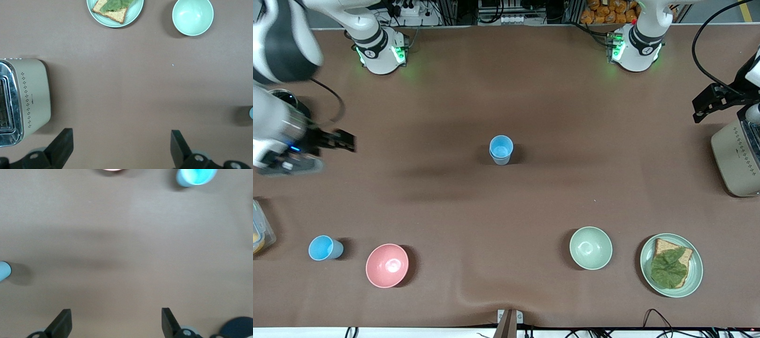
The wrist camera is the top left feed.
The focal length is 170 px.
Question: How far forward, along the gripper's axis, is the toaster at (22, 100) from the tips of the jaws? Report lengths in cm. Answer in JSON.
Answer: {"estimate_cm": 30.4}

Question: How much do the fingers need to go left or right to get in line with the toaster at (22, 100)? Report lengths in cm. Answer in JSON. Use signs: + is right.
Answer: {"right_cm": -30.6}

